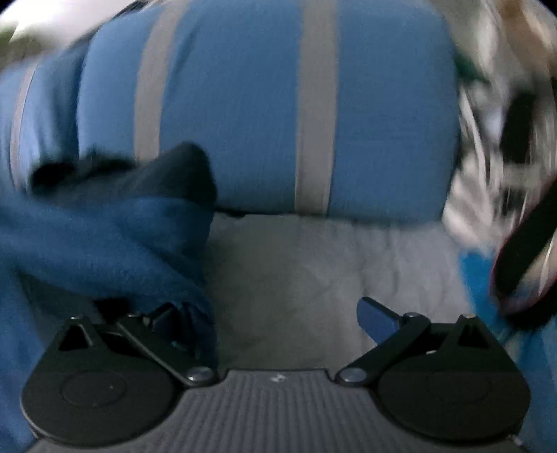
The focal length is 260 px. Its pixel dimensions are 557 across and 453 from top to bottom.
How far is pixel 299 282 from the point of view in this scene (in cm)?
23.4

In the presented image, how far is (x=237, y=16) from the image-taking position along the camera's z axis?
0.837 ft

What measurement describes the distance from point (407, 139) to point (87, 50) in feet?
1.843

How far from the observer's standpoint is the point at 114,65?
291 millimetres

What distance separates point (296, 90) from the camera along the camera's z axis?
272mm

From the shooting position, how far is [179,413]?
4.0 cm

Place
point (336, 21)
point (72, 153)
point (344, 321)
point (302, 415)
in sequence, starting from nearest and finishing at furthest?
point (302, 415) < point (344, 321) < point (336, 21) < point (72, 153)

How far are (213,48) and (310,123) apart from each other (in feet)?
0.520

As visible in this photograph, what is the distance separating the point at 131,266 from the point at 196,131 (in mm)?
232

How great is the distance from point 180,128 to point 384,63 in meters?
0.264

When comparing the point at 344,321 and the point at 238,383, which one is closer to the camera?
the point at 238,383

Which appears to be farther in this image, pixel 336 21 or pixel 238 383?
pixel 336 21

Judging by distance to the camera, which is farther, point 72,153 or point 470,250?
point 72,153

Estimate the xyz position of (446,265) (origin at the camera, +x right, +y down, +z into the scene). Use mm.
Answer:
(190, 43, 251)

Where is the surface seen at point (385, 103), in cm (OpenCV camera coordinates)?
(12.4, -14.3, 26.3)

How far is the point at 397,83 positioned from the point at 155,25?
1.145ft

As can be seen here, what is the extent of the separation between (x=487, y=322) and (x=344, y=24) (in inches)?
14.39

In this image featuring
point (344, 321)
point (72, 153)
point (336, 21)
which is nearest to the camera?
point (344, 321)

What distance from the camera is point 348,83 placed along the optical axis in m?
0.262

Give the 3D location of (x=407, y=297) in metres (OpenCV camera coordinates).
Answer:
(0.123, 0.066, 0.221)

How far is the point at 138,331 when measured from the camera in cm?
7.3

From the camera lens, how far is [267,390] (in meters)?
0.051

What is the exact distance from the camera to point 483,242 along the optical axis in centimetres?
24.8
